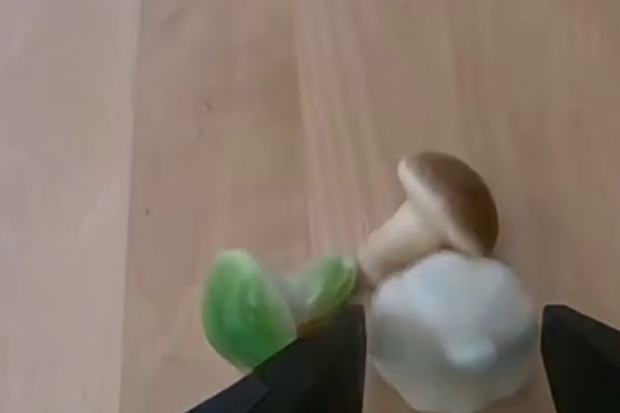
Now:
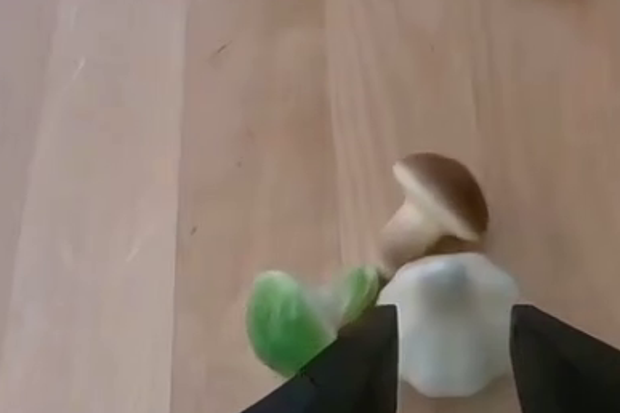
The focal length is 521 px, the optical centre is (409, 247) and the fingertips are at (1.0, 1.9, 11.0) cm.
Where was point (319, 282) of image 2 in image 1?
[286, 267]
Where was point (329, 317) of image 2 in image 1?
[294, 308]
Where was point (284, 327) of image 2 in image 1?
[242, 314]
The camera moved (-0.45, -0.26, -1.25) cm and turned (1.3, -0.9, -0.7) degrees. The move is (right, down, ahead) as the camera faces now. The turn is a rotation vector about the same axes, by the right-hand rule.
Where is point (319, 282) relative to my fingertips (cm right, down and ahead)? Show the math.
Match in image 1: (286, 267)
Lens distortion: small
Corrected for the turn = (286, 267) rotated by (-1.3, 0.9, 0.7) degrees = (294, 277)
Shift in x = 294 - 319 = -25 px
Pixels from centre = 294 - 409 = -115 px
Depth = (focal length * move right - pixels from centre * move ahead) / shift = (521 * (-0.45) - (-115) * (-1.25)) / (-25) = (-234.45 - 143.75) / (-25) = -378.2 / (-25) = 15.1 cm
Right of the camera = (x - centre x) * depth / focal length = (319 - 409) * 15.1 / 521 = -2.6 cm
Down from the camera = (y - centre y) * depth / focal length = (282 - 247) * 15.1 / 521 = 1.0 cm
From the fingertips = (right, down, depth) - fingertips = (-2.6, 1.0, 15.1) - (1.0, 1.9, 11.0) = (-3.6, -0.9, 4.1) cm
Between the fingers? no
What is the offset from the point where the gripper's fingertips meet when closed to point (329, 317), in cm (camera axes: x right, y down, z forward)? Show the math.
Match in image 1: (294, 308)
Lens distortion: small
Corrected for the turn = (294, 308) rotated by (-1.3, 0.9, 0.7) degrees = (301, 318)
Shift in x = 301 - 329 = -28 px
Pixels from centre = 301 - 409 = -108 px
Depth = (focal length * move right - pixels from centre * move ahead) / shift = (521 * (-0.45) - (-108) * (-1.25)) / (-28) = (-234.45 - 135) / (-28) = -369.45 / (-28) = 13.2 cm
Right of the camera = (x - centre x) * depth / focal length = (329 - 409) * 13.2 / 521 = -2.0 cm
Down from the camera = (y - centre y) * depth / focal length = (317 - 247) * 13.2 / 521 = 1.8 cm
From the fingertips = (right, down, depth) - fingertips = (-2.0, 1.8, 13.2) - (1.0, 1.9, 11.0) = (-3.0, -0.1, 2.2) cm
Between the fingers? no
